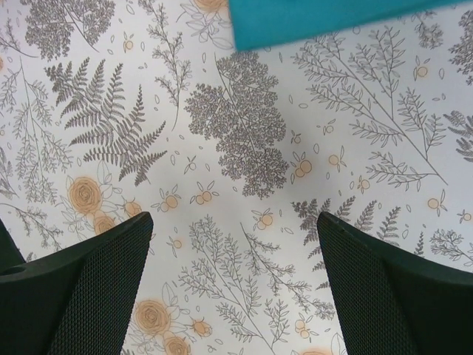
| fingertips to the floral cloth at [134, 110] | 19 centimeters |
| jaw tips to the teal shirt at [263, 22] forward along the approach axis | 18 centimeters |
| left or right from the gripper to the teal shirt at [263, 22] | right |
